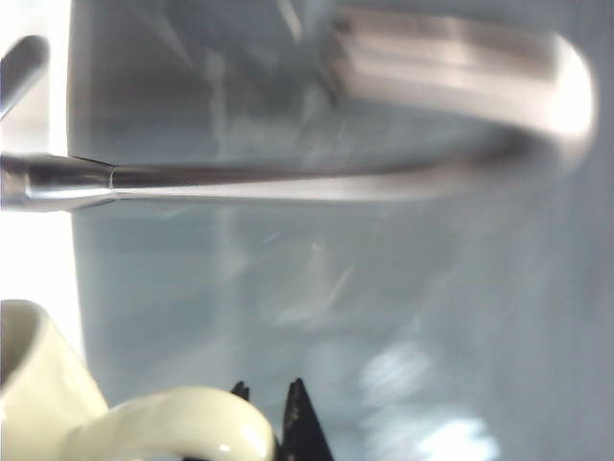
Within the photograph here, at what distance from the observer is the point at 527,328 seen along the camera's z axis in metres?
0.346

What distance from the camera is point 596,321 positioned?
346 millimetres

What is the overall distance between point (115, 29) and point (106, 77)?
1.56 inches

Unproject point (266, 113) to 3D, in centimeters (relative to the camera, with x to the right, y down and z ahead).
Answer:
(-3.7, -9.2, 35.0)

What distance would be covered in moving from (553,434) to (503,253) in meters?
0.148

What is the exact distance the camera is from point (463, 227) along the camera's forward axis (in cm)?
34.0

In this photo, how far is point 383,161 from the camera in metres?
0.344

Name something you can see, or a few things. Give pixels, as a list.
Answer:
- handle (172, 424)

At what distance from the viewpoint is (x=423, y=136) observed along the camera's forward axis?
1.122 feet

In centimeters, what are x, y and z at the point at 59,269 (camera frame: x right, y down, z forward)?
(-21.1, 3.4, 36.6)

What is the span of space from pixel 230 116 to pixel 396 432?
28.9 centimetres

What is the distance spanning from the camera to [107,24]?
36.1 centimetres

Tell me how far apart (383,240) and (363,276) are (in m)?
0.033

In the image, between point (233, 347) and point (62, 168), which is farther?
point (233, 347)

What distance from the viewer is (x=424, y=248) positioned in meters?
0.343

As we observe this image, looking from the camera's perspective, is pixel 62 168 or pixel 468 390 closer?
pixel 62 168

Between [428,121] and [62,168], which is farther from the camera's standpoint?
[428,121]

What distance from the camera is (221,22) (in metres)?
0.351
